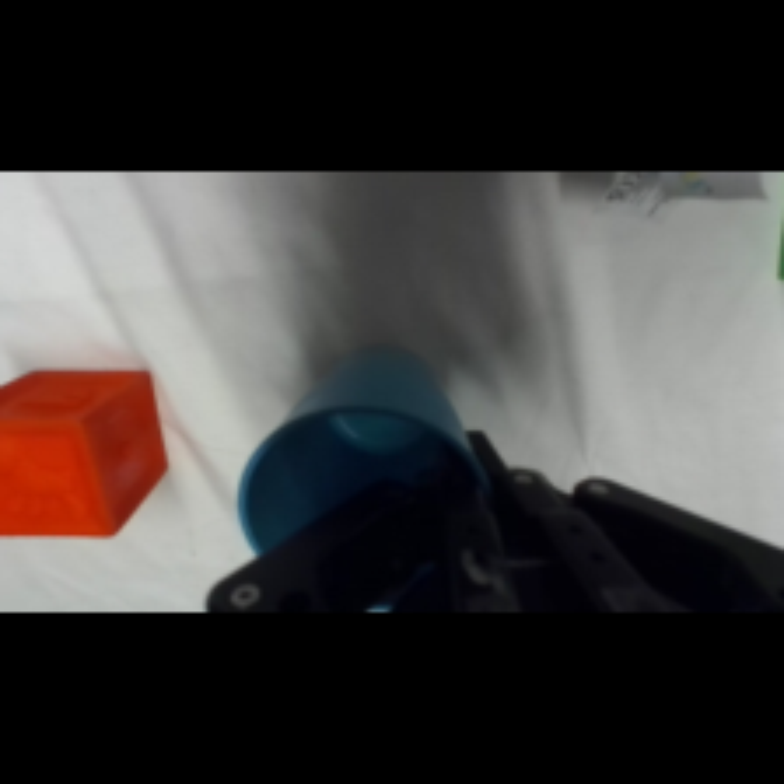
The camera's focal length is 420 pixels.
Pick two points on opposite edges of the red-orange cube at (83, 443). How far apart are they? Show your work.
True size ~ 7.2 cm
Endpoints: (83, 372), (83, 533)
Size in the image = 533 - 372 = 161 px
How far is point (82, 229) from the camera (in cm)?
18.0
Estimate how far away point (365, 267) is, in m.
0.19
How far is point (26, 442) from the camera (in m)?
0.16
